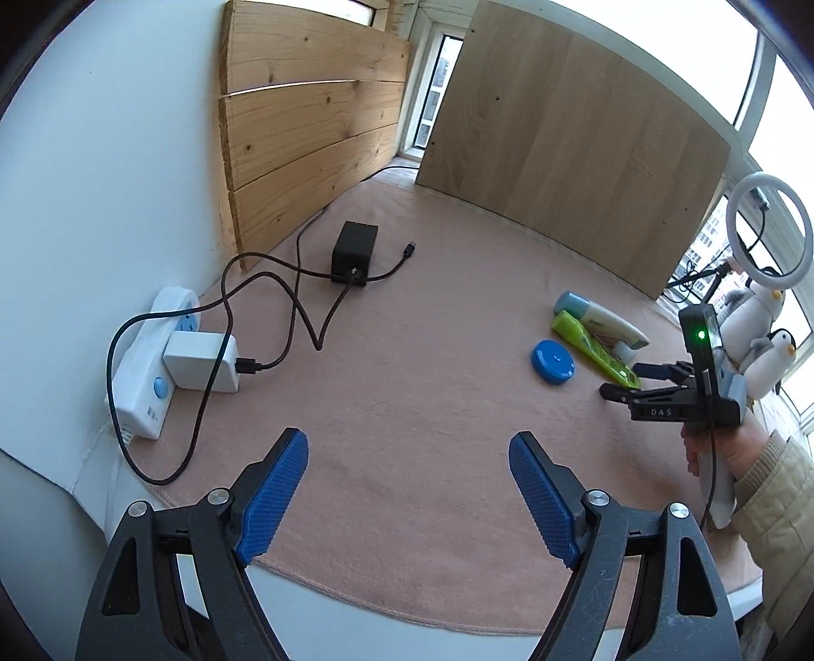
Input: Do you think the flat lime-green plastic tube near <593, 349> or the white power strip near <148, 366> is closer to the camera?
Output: the white power strip
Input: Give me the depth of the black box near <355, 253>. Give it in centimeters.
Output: approximately 28.7 cm
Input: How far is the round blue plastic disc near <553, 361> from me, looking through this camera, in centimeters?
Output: approximately 29.7 cm
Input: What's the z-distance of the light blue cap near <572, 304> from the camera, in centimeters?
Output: approximately 33.8 cm
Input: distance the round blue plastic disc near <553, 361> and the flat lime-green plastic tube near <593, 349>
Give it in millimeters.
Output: approximately 75 mm
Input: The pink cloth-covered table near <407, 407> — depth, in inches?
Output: approximately 9.7 in
